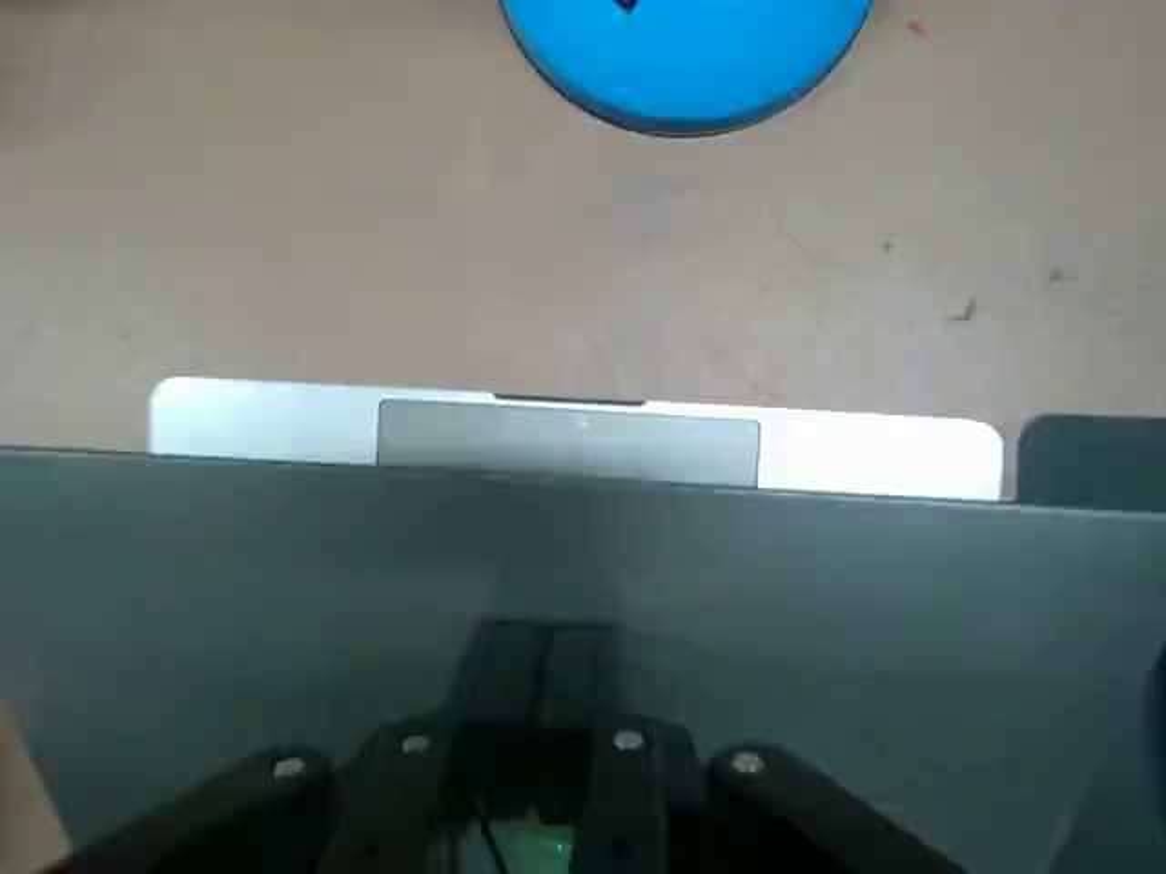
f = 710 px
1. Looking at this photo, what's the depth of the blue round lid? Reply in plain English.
I'd estimate 24.4 cm.
